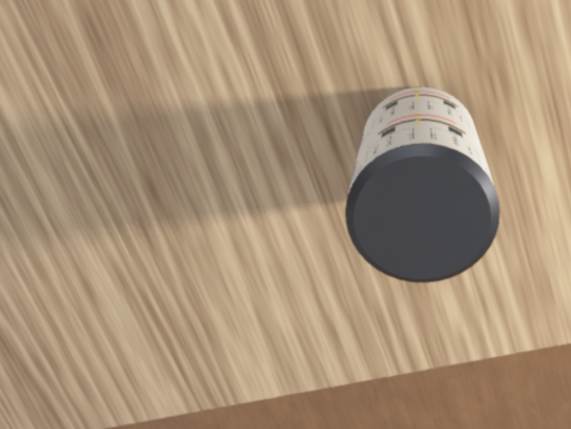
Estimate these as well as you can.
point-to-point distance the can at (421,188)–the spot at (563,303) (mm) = 197
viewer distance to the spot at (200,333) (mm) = 475
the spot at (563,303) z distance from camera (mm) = 414
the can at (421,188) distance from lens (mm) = 273
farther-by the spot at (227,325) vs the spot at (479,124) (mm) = 88
